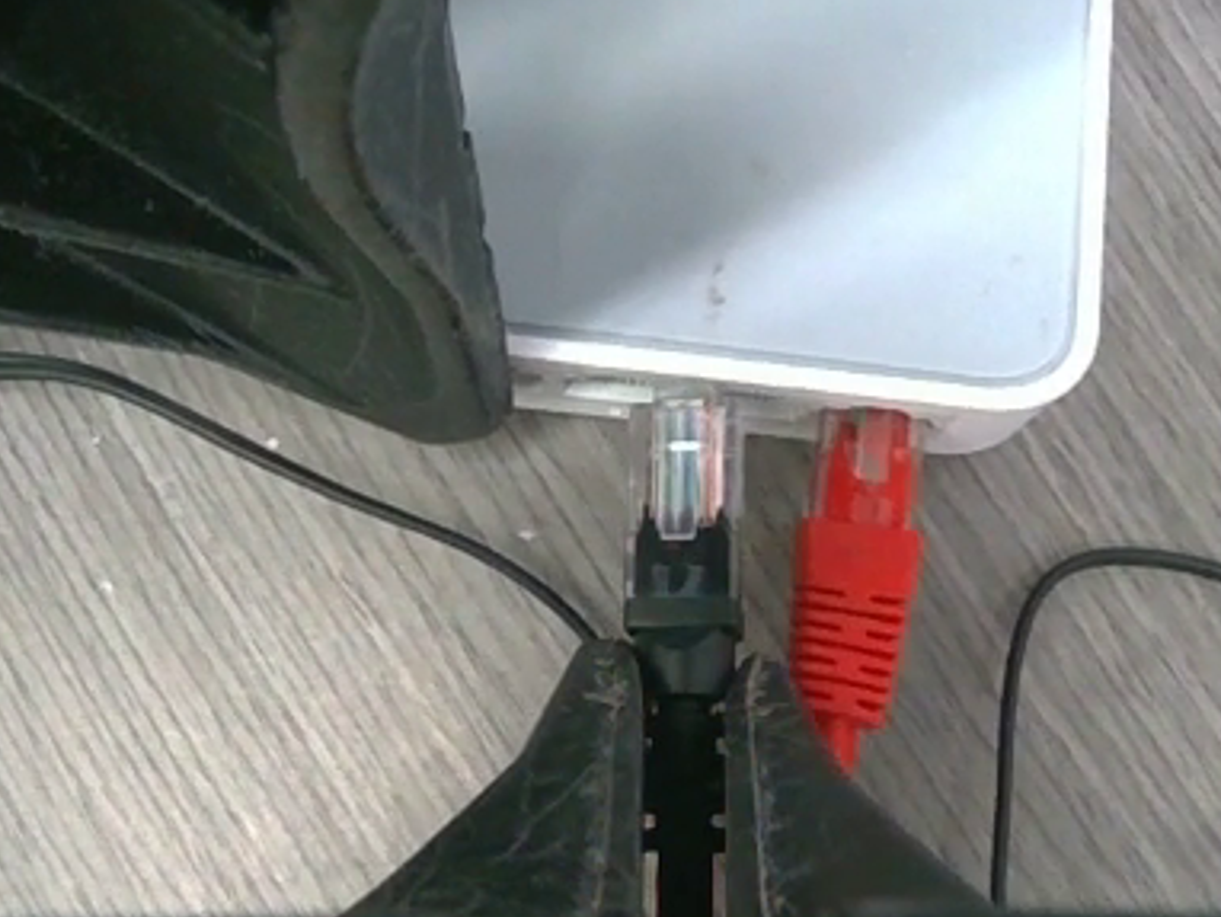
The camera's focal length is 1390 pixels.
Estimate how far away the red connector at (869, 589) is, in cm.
15.3
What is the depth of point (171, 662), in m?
0.17
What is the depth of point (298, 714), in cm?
16.5
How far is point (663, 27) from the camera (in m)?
0.15
